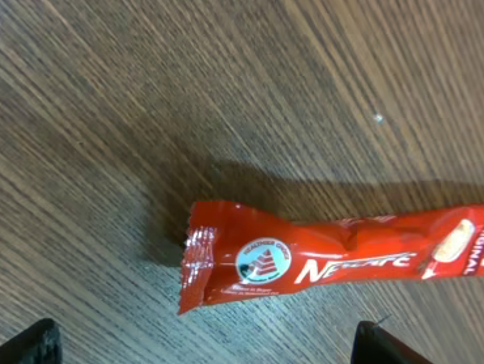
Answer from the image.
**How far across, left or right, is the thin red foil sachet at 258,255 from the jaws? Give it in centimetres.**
1.4 centimetres right

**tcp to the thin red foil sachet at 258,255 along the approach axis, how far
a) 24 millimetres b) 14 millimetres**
a

